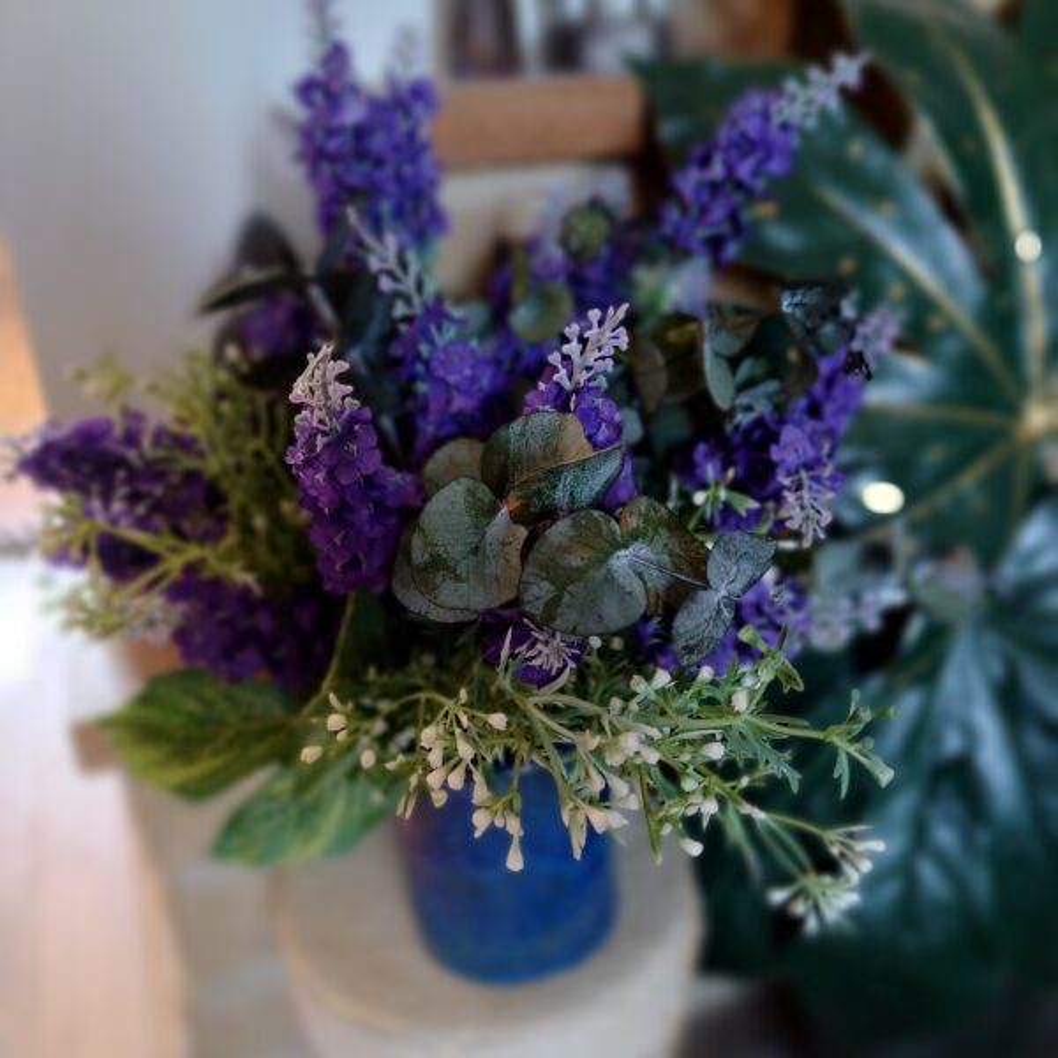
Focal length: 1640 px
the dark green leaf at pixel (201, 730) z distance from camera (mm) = 734
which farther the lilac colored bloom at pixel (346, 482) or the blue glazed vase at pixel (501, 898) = blue glazed vase
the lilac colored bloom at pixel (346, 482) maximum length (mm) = 84
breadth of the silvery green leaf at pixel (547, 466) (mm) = 47
